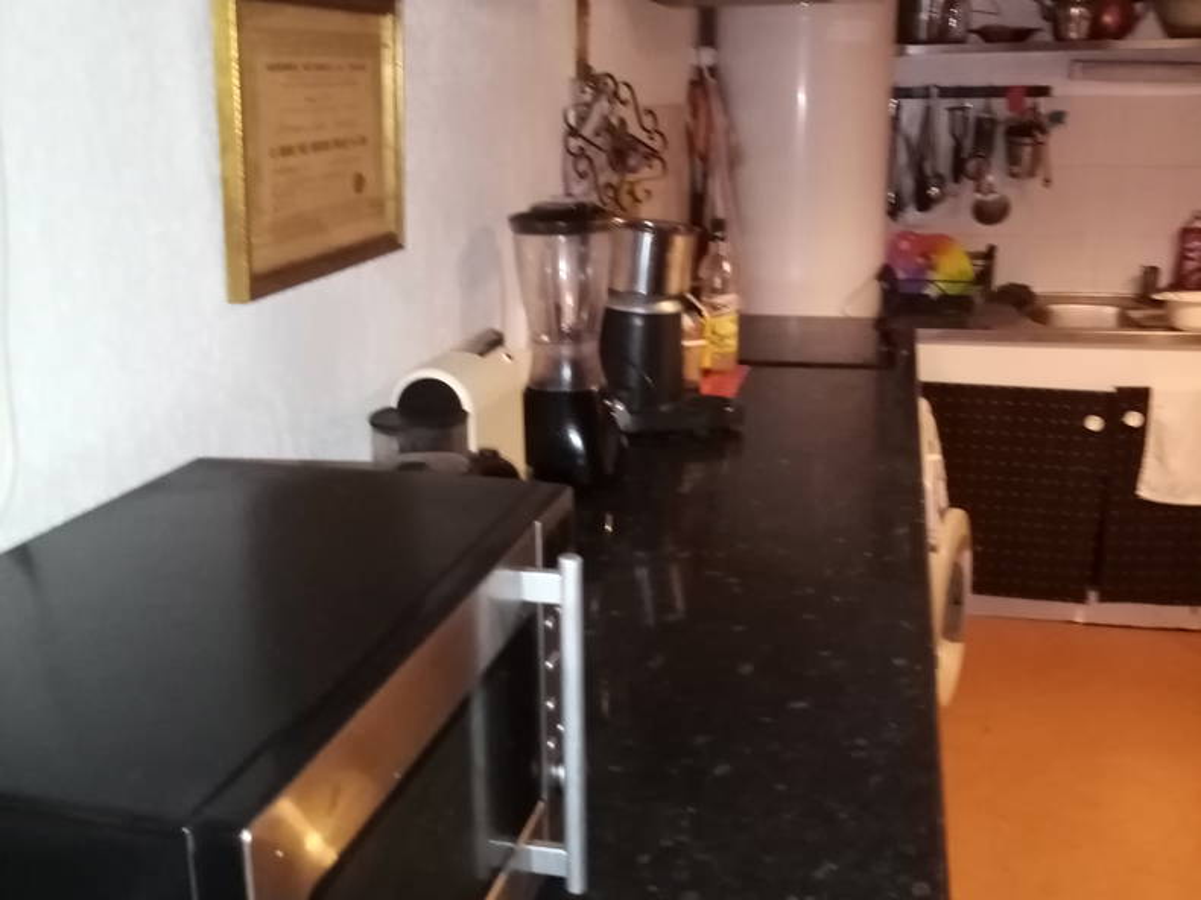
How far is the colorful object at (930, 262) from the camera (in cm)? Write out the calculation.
Opposite edges: (884, 264), (975, 264)
Physical size ≈ 25.4 cm
Size in pixels = 975 - 884 = 91 px
Focal length ≈ 1200 px
Distance = focal length × physical size / size in pixels = 1200 × 25.4 / 91 = 334.9 cm
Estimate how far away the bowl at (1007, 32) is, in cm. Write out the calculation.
Opposite edges: (972, 32), (1039, 32)
Physical size ≈ 17.9 cm
Size in pixels = 1039 - 972 = 67 px
Distance = focal length × physical size / size in pixels = 1200 × 17.9 / 67 = 320.6 cm
